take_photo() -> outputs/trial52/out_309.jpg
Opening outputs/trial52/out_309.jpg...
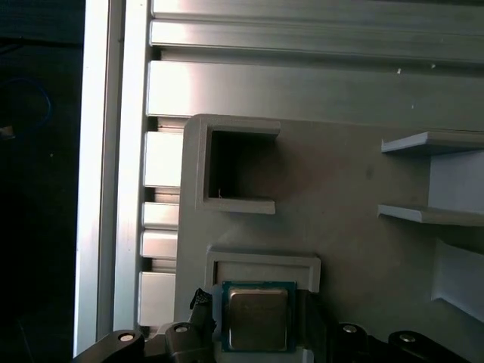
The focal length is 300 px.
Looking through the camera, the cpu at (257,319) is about 15 cm away.
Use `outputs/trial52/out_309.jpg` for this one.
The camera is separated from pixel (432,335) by 16 cm.
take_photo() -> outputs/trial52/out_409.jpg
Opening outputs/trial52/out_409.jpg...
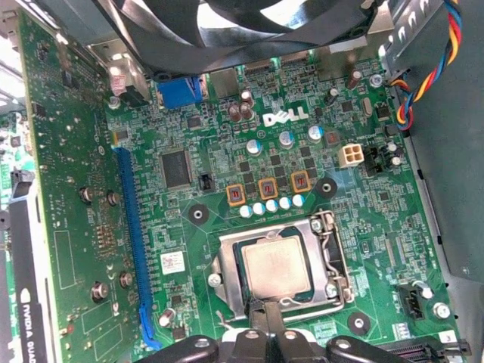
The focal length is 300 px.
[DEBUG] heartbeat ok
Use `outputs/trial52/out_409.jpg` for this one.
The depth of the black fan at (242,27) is 12 cm.
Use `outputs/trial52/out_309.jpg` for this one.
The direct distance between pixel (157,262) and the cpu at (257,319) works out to 6 cm.
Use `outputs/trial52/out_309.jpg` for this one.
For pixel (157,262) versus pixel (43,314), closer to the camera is pixel (157,262).
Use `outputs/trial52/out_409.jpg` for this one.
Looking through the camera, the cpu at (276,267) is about 16 cm away.
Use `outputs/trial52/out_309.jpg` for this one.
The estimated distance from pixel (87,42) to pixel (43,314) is 118 cm.
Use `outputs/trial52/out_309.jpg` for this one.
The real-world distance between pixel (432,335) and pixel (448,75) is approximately 15 cm.
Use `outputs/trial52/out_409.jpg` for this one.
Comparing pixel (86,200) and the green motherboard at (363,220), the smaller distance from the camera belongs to pixel (86,200).
